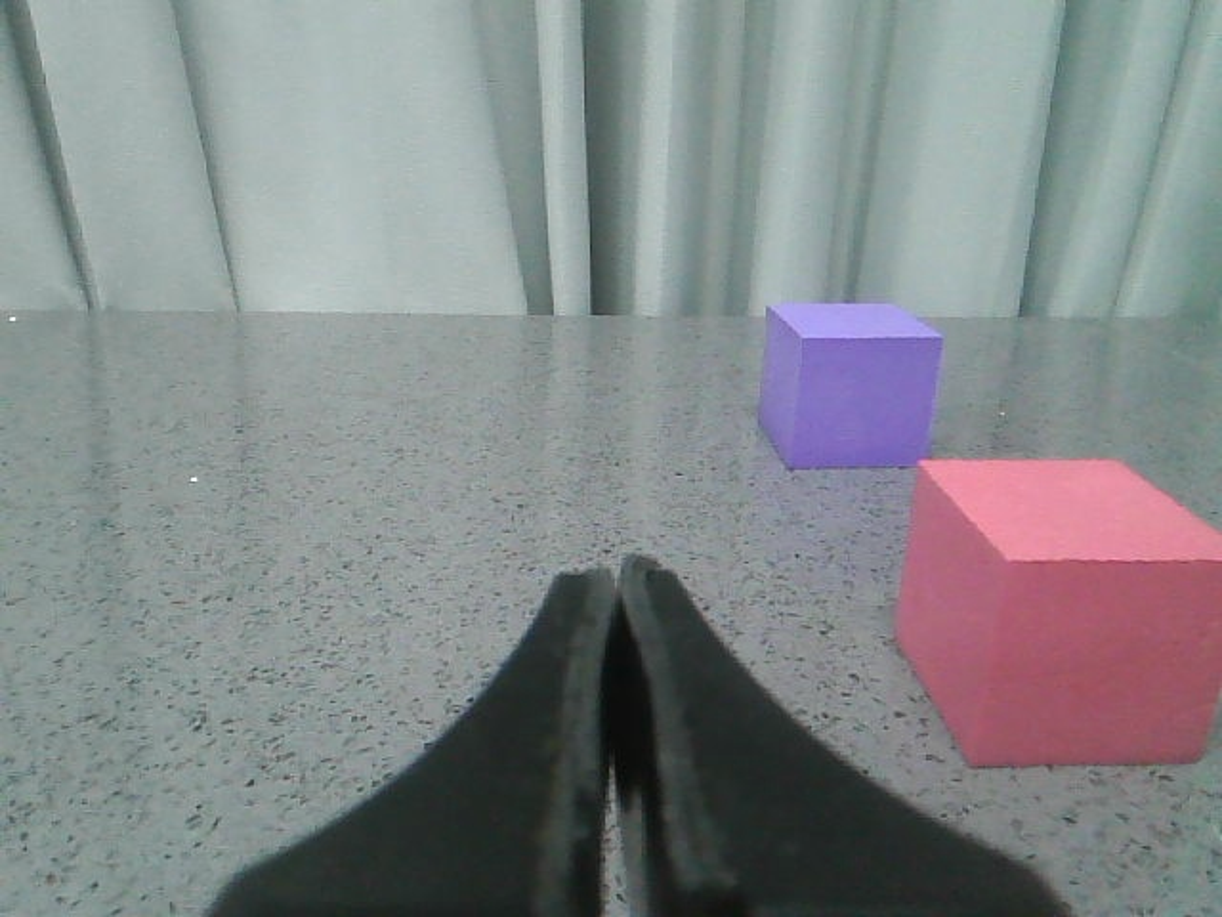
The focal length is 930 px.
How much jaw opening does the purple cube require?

8.0 cm

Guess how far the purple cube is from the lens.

39.3 cm

